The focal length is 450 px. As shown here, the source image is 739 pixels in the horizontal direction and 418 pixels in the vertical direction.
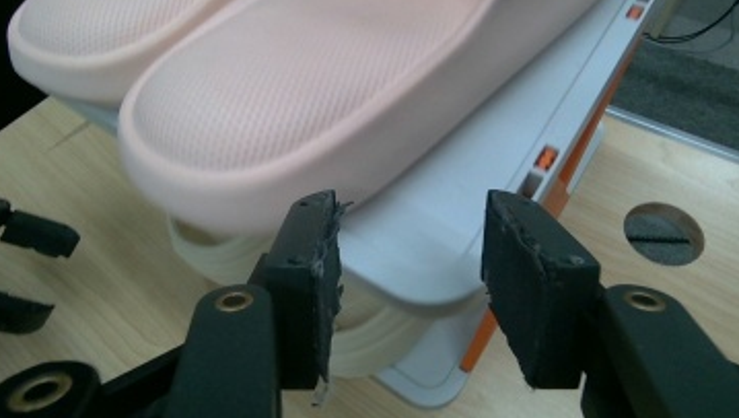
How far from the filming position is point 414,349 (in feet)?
0.886

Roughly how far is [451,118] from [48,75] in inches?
7.10

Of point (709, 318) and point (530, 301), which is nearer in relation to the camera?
point (530, 301)

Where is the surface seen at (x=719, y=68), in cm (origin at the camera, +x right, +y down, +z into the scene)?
(98.9, -39.6, 123.4)

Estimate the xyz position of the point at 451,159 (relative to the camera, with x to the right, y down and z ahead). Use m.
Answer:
(0.026, -0.016, 0.143)

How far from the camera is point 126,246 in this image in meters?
0.351

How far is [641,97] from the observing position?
3.964 feet

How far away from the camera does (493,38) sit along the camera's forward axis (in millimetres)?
135

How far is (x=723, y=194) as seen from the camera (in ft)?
1.027

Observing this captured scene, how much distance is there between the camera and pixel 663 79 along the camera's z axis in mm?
1236

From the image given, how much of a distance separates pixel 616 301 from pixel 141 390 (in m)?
0.070

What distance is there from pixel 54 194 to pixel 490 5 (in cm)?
40.7

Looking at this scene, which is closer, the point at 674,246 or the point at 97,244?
the point at 674,246

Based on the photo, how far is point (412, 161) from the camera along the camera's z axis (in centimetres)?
14.3

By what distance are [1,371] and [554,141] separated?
1.234 feet

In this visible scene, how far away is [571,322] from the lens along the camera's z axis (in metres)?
0.071

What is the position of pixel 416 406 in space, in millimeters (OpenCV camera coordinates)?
(28, 115, 260)

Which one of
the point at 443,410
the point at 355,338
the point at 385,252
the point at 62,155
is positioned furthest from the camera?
the point at 62,155

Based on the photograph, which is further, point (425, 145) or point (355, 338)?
point (355, 338)

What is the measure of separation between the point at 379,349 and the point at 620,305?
18.6cm

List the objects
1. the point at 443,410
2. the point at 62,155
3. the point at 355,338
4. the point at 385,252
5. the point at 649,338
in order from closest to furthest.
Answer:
1. the point at 649,338
2. the point at 385,252
3. the point at 355,338
4. the point at 443,410
5. the point at 62,155

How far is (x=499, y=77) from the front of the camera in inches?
5.75

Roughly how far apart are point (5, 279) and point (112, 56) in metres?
0.260
